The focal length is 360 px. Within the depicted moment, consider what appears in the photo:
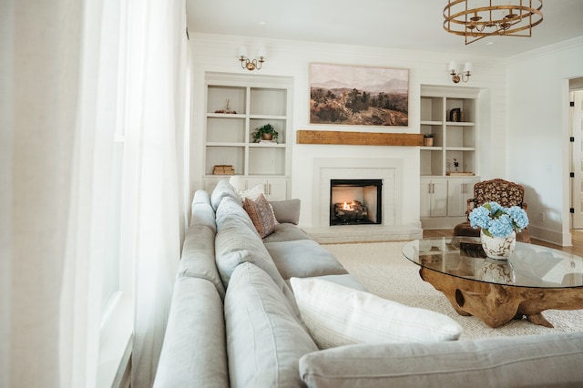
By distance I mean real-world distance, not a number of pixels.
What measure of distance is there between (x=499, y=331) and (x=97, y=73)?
9.36 ft

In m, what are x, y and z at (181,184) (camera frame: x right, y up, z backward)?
(-0.73, 0.06, -2.43)

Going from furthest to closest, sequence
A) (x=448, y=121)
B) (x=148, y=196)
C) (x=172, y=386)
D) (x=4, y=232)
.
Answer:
1. (x=448, y=121)
2. (x=148, y=196)
3. (x=172, y=386)
4. (x=4, y=232)

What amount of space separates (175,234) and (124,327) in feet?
1.50

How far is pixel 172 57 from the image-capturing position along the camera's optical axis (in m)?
1.74

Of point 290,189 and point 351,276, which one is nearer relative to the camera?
point 351,276

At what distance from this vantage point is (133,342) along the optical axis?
4.75 ft

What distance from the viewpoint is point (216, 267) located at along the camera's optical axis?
4.77 ft

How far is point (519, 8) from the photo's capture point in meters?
2.49

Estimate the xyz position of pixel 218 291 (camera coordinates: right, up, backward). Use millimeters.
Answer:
(-257, -344, -1280)

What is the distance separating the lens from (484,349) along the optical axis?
72cm

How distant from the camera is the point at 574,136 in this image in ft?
21.3

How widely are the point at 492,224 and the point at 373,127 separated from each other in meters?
3.32

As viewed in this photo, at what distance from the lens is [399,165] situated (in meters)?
5.85

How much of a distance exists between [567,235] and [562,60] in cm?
257

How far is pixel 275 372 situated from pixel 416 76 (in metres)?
5.99

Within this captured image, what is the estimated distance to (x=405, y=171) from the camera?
231 inches

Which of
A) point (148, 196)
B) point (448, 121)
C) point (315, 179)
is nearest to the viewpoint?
point (148, 196)

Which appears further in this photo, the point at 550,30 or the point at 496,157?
the point at 496,157

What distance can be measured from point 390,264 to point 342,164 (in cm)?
199

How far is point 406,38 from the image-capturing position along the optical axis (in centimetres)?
519

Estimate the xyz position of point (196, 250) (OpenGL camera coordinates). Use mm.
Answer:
(-406, -239, -1556)

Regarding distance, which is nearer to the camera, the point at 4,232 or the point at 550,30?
the point at 4,232
